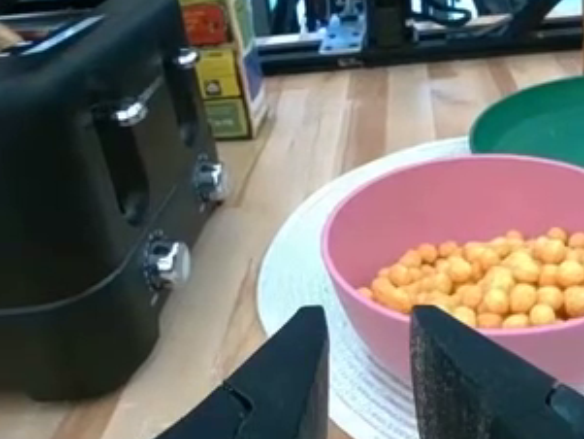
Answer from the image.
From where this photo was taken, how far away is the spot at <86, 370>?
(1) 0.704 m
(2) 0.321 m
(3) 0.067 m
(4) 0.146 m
(2) 0.321 m
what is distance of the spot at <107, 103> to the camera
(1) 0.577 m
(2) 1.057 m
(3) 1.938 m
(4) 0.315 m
(4) 0.315 m
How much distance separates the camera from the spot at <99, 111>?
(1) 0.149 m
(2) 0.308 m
(2) 0.308 m
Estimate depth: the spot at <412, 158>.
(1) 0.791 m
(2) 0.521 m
(2) 0.521 m
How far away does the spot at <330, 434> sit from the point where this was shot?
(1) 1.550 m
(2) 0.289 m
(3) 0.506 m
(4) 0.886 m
(2) 0.289 m
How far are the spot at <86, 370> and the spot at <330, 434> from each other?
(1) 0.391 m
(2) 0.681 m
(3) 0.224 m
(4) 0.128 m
(4) 0.128 m
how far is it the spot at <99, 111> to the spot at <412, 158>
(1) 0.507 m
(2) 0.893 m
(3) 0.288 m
(3) 0.288 m
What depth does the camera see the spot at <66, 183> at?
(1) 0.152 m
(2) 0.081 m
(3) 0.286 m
(3) 0.286 m
